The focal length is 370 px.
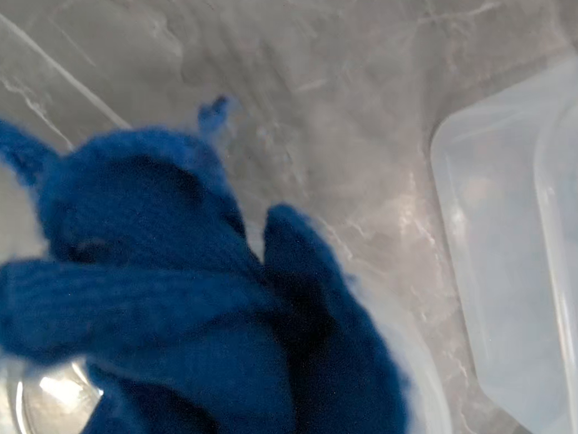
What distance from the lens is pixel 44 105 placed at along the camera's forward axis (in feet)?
0.426

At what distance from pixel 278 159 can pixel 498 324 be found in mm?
164

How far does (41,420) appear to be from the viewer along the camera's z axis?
0.492ft

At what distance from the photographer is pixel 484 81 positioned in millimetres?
206

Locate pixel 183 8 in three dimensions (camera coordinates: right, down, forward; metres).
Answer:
(-0.043, -0.078, 0.143)

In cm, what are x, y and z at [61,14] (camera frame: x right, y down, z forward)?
(-8.5, -7.1, 12.7)

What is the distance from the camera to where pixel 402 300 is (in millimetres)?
212

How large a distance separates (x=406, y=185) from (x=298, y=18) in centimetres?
9.3

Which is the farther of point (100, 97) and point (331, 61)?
point (331, 61)

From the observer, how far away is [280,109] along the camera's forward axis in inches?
6.57

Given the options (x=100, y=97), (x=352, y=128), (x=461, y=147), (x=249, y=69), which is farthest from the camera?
(x=461, y=147)

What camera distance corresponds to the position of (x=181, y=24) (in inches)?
5.66

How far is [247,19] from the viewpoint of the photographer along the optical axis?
0.154m

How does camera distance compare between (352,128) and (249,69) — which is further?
(352,128)

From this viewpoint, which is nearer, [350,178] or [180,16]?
[180,16]

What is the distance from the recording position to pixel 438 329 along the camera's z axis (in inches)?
8.85

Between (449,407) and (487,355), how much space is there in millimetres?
36

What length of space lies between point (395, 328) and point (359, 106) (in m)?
0.110

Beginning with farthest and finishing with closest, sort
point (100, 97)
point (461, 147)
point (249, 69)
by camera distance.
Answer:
1. point (461, 147)
2. point (249, 69)
3. point (100, 97)

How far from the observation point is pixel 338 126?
179 mm

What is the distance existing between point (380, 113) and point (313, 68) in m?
0.040

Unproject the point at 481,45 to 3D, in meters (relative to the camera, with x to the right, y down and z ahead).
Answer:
(0.094, -0.081, 0.201)

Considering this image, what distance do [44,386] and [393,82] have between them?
0.665 feet
